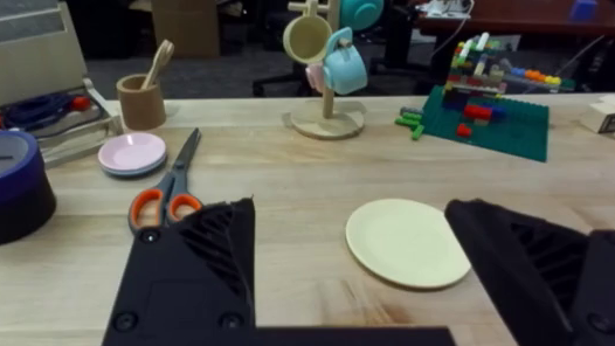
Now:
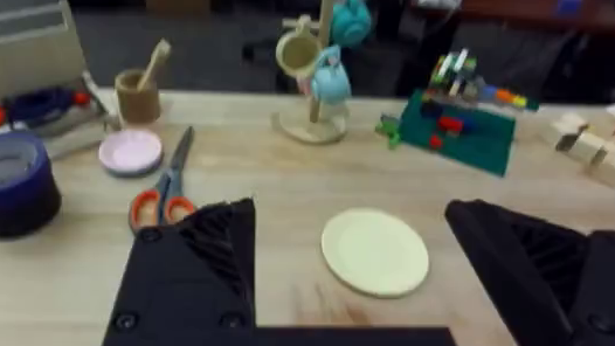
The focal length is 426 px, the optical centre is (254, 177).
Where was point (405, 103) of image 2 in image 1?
[425, 97]
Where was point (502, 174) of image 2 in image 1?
[543, 160]
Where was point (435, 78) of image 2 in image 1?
[457, 60]
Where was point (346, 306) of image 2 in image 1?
[380, 300]
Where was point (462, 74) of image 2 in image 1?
[486, 53]
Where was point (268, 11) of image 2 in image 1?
[275, 50]
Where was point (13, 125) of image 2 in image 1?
[8, 129]
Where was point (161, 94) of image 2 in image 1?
[167, 101]
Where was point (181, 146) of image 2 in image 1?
[187, 146]
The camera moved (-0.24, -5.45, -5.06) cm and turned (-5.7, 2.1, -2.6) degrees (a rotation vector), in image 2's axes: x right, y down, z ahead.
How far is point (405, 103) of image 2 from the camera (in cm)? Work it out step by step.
In image 1: (425, 97)
Lens distortion: small
With the camera's turn undone = (425, 97) rotated by (5.7, -2.1, 2.6) degrees = (415, 61)
Parallax in y = 61 - 103 = -42 px
Pixels from centre = 61 - 177 = -116 px
Depth = (focal length * move down - pixels from centre * move ahead) / parallax = (426 * (-5.45) - (-116) * (-5.06)) / (-42) = (-2321.7 - 586.96) / (-42) = -2908.66 / (-42) = 69.3 cm
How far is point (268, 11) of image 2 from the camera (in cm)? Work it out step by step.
In image 1: (275, 50)
Lens distortion: small
With the camera's turn undone = (275, 50) rotated by (5.7, -2.1, 2.6) degrees = (267, 3)
Parallax in y = 3 - 11 = -8 px, too small to triangulate
Depth ≈ 325.9 cm
